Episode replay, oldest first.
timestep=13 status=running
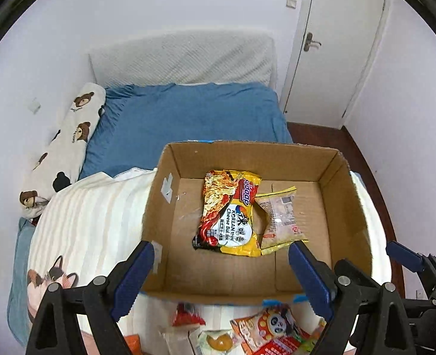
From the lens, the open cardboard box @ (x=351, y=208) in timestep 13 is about 25.1 centimetres away.
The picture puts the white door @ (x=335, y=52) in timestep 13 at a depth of 106.0 centimetres.
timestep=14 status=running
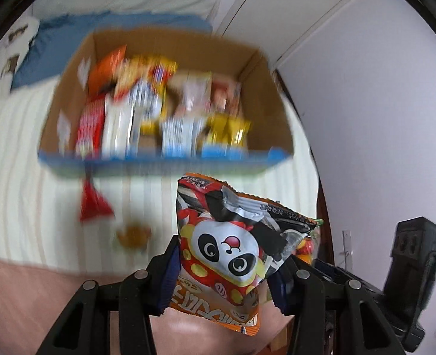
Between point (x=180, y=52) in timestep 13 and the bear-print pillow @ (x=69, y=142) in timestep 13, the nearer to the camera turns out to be the bear-print pillow @ (x=69, y=142) in timestep 13.
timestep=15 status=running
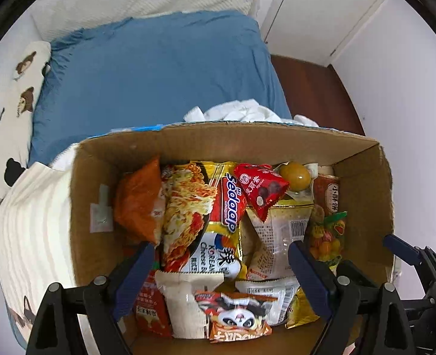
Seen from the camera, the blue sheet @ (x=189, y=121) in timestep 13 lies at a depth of 105.6 centimetres.
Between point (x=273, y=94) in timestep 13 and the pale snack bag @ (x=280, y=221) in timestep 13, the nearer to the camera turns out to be the pale snack bag @ (x=280, y=221) in timestep 13.
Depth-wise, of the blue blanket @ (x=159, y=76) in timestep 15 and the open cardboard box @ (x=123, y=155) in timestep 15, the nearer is the open cardboard box.
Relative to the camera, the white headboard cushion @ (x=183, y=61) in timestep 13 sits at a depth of 134.0 centimetres.
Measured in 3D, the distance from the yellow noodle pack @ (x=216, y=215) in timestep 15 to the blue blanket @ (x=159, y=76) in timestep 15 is 70.3 centimetres.
